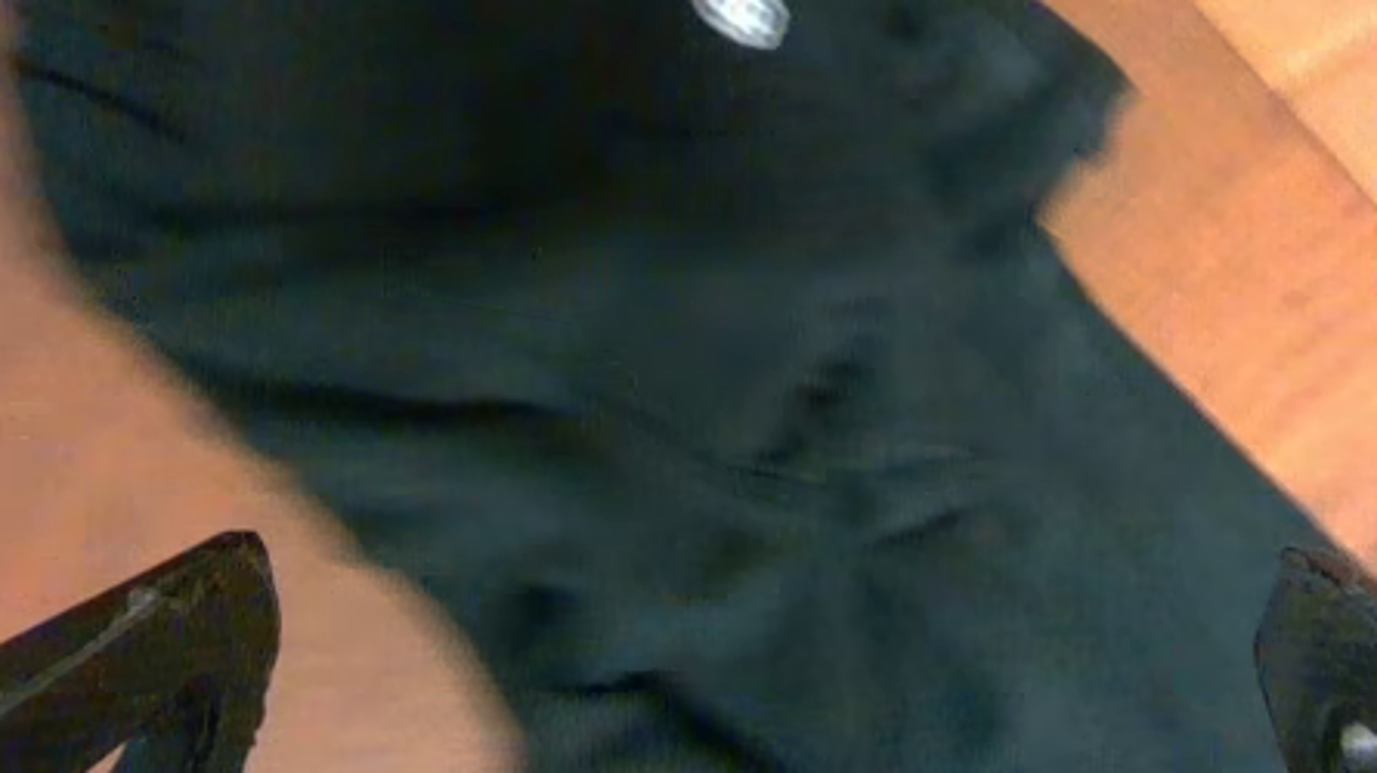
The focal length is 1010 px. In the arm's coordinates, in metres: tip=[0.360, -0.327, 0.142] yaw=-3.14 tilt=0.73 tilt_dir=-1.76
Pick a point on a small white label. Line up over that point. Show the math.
Small white label: at (738, 7)
Where the gripper would land: (659, 580)
Error right in the picture ~ 0.014 m
Error up in the picture ~ 0.146 m
Picture right, in the arm's axes = (cos(yaw), sin(yaw)) = (cos(-3.14), sin(-3.14)) = (-1.000, -0.002)
Picture up, in the arm's axes = (-sin(yaw), cos(yaw)) = (0.002, -1.000)
Move = error right * picture right + error up * picture up = 0.014 * (-1.000, -0.002) + 0.146 * (0.002, -1.000) = (-0.014, -0.146) m
New position = tip + move = (0.360, -0.327) + (-0.014, -0.146) = (0.346, -0.473) m
Distance to move = sqrt((-0.014)**2 + (-0.146)**2) = 0.147 m
Lined up before the move (within 0.02 m)? 0.147 >= 0.02, so no
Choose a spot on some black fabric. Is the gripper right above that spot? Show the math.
Black fabric: at (595, 273)
Where the gripper would land: (659, 580)
Error right in the picture ~ -0.019 m
Error up in the picture ~ 0.072 m
Picture right, in the arm's axes = (cos(yaw), sin(yaw)) = (cos(-3.14), sin(-3.14)) = (-1.000, -0.002)
Picture up, in the arm's axes = (-sin(yaw), cos(yaw)) = (0.002, -1.000)
Move = error right * picture right + error up * picture up = -0.019 * (-1.000, -0.002) + 0.072 * (0.002, -1.000) = (0.019, -0.072) m
New position = tip + move = (0.360, -0.327) + (0.019, -0.072) = (0.379, -0.399) m
Distance to move = sqrt(0.019**2 + (-0.072)**2) = 0.074 m
Lined up (within 0.02 m)? 0.074 >= 0.02, so no
